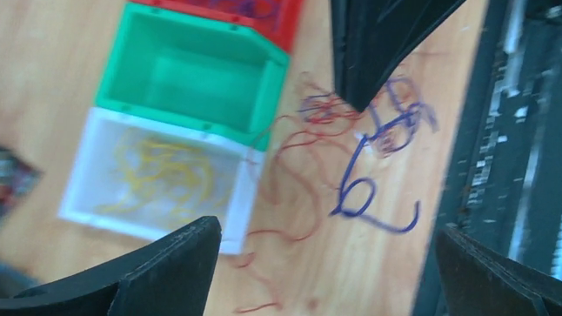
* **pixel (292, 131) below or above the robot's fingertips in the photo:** Above.
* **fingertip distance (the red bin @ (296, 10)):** 384 mm.
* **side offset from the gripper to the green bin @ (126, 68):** Left: 230 mm.
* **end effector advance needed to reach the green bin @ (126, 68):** 282 mm.
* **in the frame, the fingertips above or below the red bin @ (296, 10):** Below.
